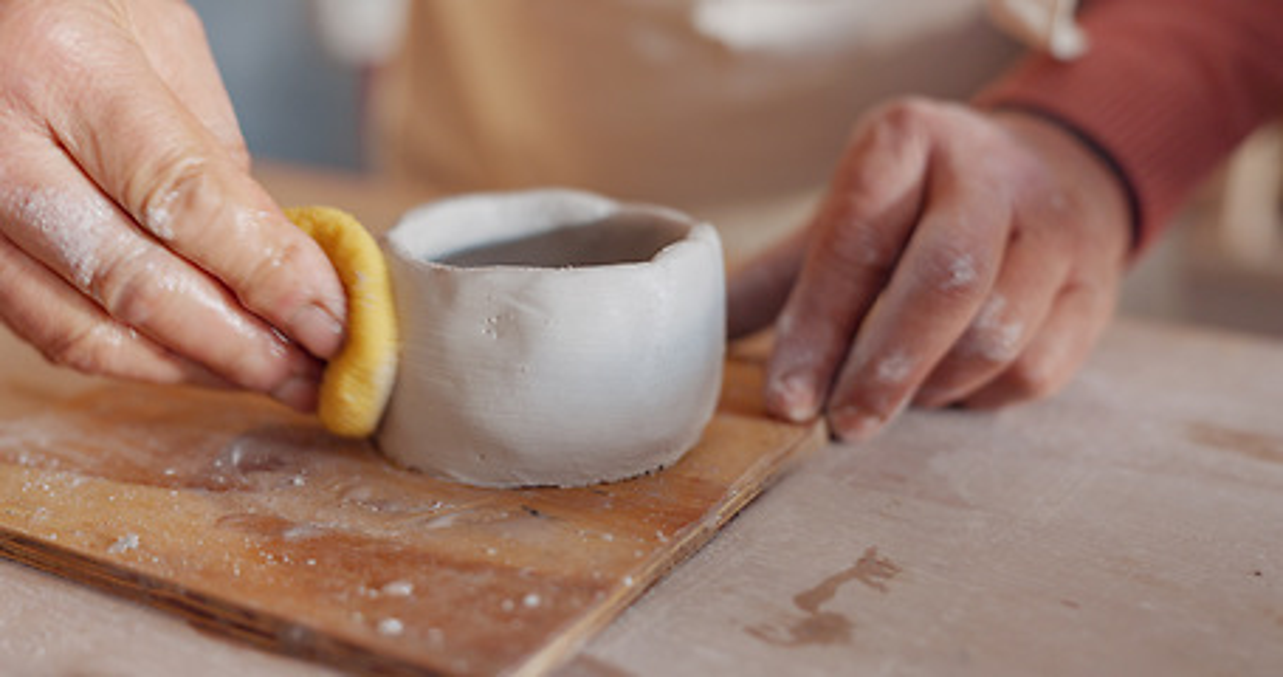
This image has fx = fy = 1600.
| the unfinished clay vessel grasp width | 9.7 cm. |
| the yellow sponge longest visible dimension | 6.8 cm. |
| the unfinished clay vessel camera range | 46.5 cm. |
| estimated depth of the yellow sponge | 47.9 cm. |
